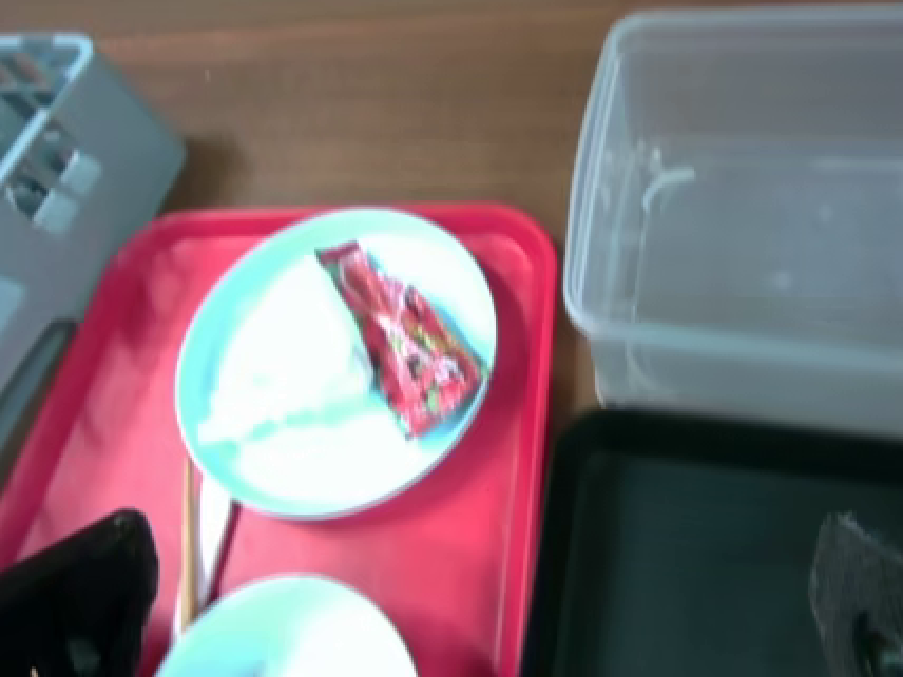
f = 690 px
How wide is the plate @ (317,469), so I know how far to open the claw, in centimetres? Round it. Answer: about 18 centimetres
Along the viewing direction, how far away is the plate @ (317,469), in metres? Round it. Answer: about 0.36 metres
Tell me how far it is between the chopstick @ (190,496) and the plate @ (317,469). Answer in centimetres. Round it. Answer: about 7 centimetres
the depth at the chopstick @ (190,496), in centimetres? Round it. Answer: about 36 centimetres
